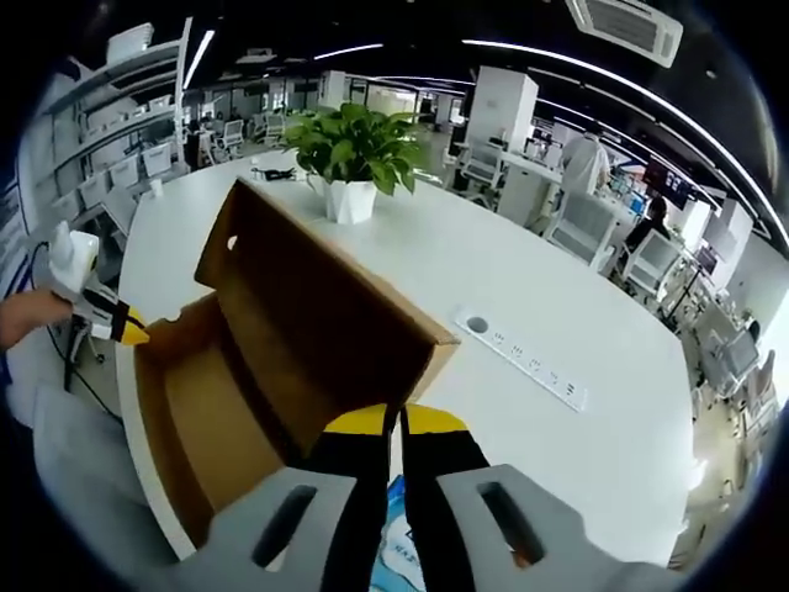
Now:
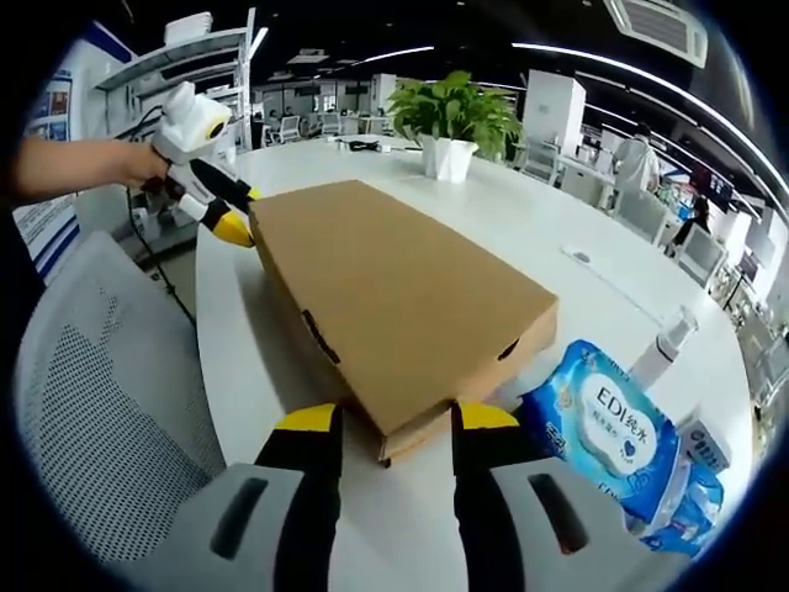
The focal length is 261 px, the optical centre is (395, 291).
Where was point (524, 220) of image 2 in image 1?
[419, 276]
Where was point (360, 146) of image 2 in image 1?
[276, 174]
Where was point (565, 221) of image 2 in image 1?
[475, 264]
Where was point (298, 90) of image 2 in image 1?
[247, 89]
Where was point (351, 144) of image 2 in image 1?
[267, 173]
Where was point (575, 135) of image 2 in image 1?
[524, 129]
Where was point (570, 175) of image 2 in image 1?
[514, 174]
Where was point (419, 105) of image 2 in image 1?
[313, 145]
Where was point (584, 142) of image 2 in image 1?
[535, 135]
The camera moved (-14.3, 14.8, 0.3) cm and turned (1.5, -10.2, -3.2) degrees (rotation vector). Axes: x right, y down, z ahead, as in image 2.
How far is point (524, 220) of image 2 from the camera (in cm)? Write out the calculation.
In image 1: (419, 276)
Lens distortion: too large to triangulate
Depth by eye ~ 51.6 cm
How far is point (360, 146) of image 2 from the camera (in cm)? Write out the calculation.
In image 1: (276, 174)
Lens distortion: too large to triangulate
Depth by eye ~ 100.3 cm
